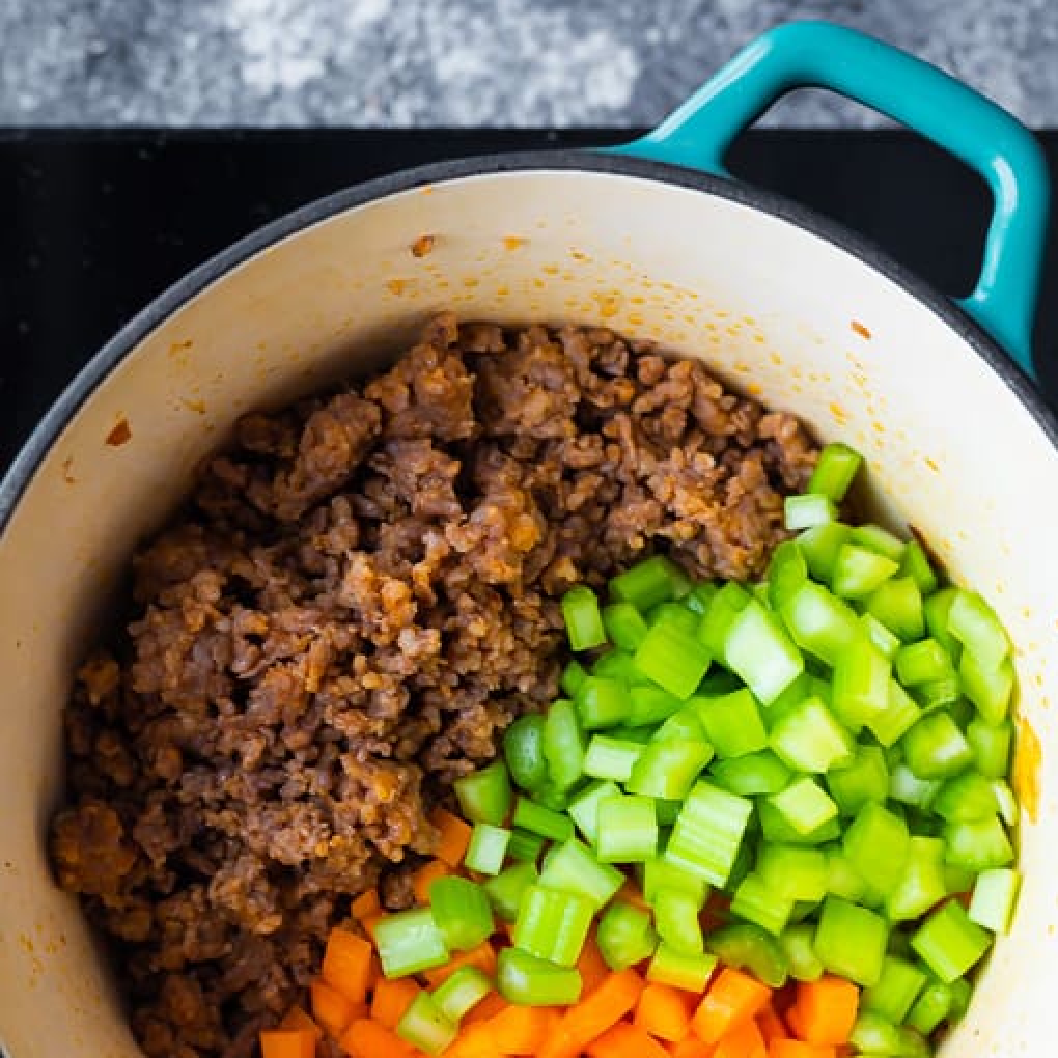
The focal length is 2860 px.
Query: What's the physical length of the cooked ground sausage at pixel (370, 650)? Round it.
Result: ~17 cm.
